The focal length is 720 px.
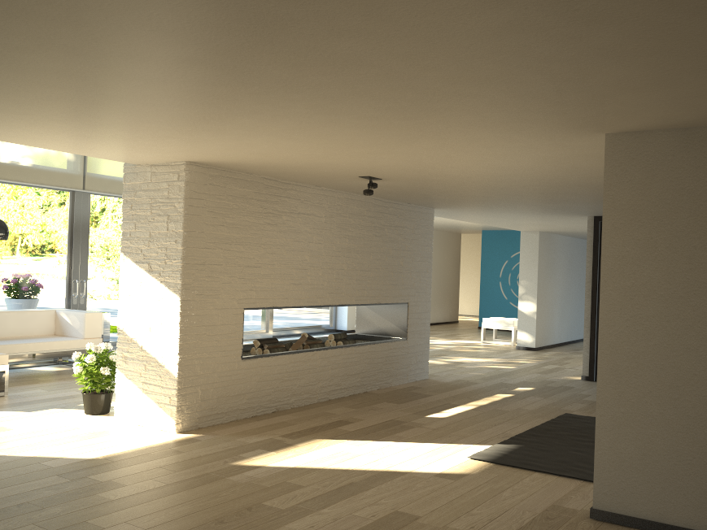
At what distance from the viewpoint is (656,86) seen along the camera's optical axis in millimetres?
2712

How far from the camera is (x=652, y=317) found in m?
3.47

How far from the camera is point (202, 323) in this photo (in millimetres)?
5356

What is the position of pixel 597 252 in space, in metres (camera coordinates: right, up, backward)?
(2.87, 0.15, -8.42)

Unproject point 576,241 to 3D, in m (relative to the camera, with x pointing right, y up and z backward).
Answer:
(4.12, 0.43, -13.25)

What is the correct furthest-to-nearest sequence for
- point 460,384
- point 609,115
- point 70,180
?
point 70,180 → point 460,384 → point 609,115

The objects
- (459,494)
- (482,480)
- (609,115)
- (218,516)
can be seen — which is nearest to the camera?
(609,115)

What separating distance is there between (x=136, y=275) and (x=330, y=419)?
1895 mm

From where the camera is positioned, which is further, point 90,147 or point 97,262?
point 97,262

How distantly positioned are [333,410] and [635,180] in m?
3.51

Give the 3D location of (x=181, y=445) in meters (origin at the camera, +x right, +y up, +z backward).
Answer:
(-1.15, -1.21, -4.84)

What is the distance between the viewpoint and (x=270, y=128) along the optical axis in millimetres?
3839

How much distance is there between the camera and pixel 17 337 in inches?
304

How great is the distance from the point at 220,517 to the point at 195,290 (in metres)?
2.15

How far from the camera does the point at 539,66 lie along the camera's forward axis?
8.25 ft

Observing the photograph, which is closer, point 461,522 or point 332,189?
point 461,522

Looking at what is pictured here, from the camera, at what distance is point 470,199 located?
711 centimetres

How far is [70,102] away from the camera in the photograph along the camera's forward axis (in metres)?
3.42

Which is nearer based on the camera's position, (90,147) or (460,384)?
(90,147)

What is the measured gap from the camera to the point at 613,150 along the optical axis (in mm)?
3599

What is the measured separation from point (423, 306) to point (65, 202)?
459 cm

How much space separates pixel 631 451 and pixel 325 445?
2.17 metres

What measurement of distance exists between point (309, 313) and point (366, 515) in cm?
979
